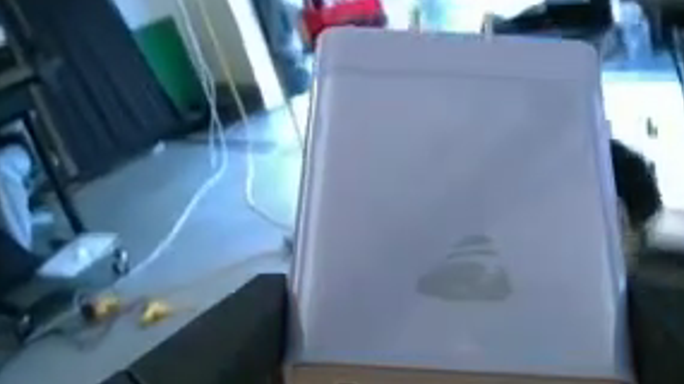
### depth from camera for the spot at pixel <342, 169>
0.4 ft.

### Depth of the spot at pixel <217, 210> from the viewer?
12.7 ft.

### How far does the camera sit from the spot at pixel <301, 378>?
0.3 ft.

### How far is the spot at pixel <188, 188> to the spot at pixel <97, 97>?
3.4 ft.

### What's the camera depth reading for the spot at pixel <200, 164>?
15.7 ft.

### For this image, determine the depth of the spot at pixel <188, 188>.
14.3 ft.

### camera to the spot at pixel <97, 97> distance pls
16.1 ft.

